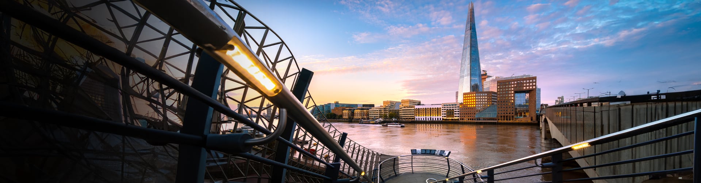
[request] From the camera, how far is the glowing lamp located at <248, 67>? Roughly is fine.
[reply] roughly 94 cm
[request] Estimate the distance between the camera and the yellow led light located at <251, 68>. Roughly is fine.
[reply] roughly 95 cm
